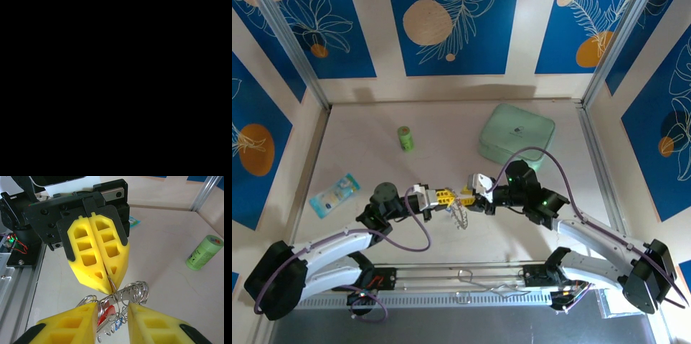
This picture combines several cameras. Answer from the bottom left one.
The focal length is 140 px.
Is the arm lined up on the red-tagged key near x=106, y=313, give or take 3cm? yes
